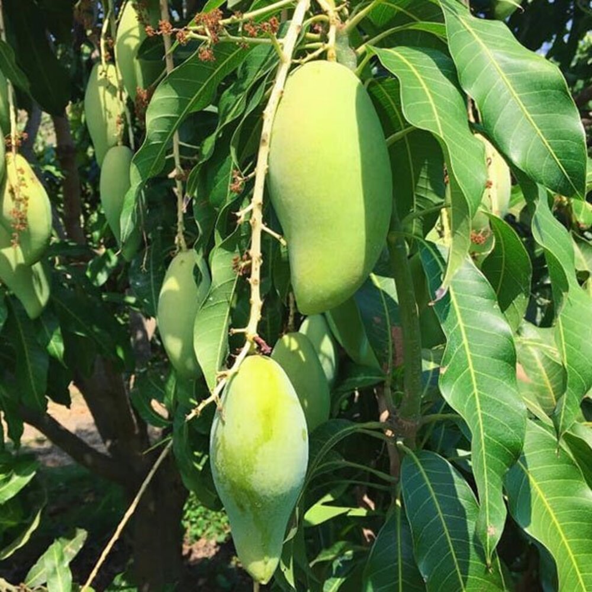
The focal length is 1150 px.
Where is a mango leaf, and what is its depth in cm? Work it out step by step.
Location: (479, 383)
Edges: (465, 260), (491, 554)
Size in the image = √((491 − 465)² + (554 − 260)²) = 295 px
Real size ≈ 19.2 cm
Distance = focal length × real size / size in the image = 1150 × 19.2 / 295 = 74.8 cm
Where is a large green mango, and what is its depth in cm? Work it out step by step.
Location: (328, 183)
Edges: (325, 62), (332, 307)
Size in the image = √((332 − 325)² + (307 − 62)²) = 245 px
Real size ≈ 15.1 cm
Distance = focal length × real size / size in the image = 1150 × 15.1 / 245 = 70.9 cm
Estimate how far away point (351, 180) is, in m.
0.700
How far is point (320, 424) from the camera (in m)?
0.944
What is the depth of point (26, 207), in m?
1.030
